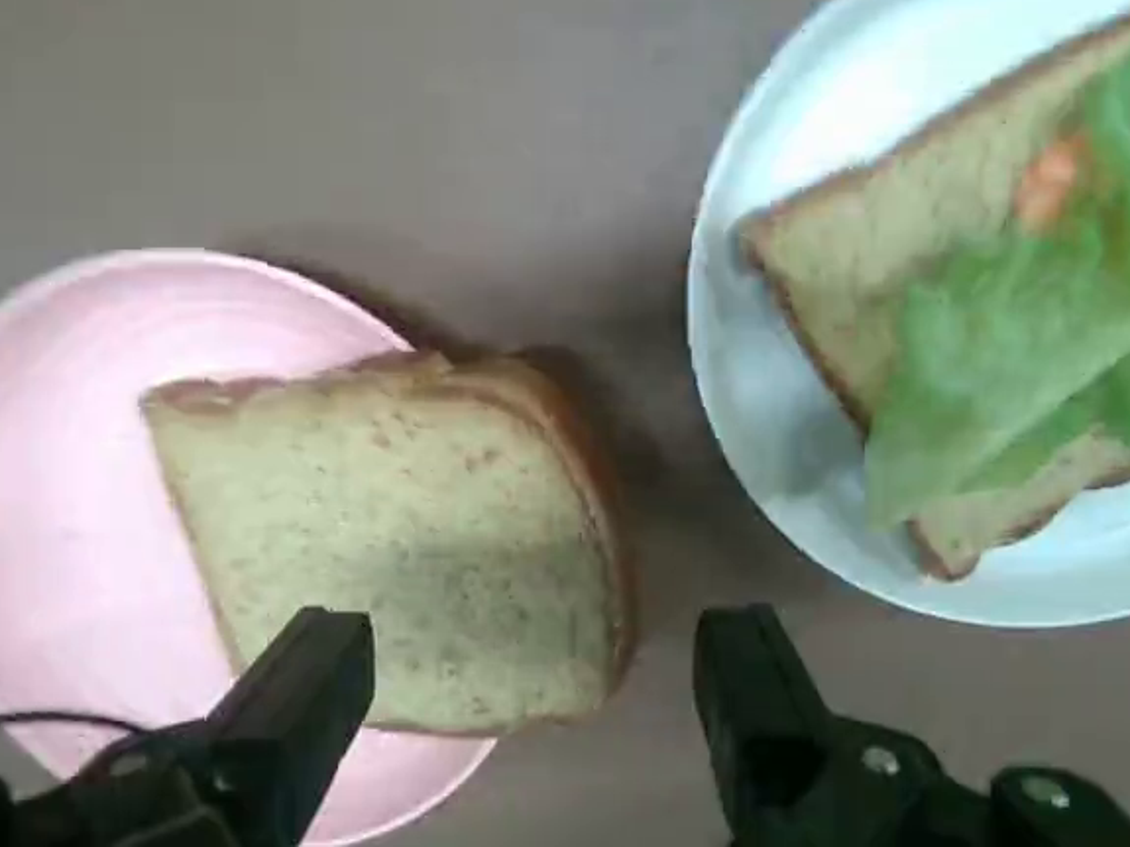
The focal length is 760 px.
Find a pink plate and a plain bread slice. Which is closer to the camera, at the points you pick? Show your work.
Pink plate: pixel (50, 472), depth ≈ 25.0 cm
Plain bread slice: pixel (397, 543), depth ≈ 20.1 cm
Depths: 20.1 < 25.0
Closer to the camera: plain bread slice
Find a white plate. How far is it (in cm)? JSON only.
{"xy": [779, 394], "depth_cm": 21.4}
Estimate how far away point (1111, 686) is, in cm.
23.4
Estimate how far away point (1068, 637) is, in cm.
23.2
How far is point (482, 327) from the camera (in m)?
0.232
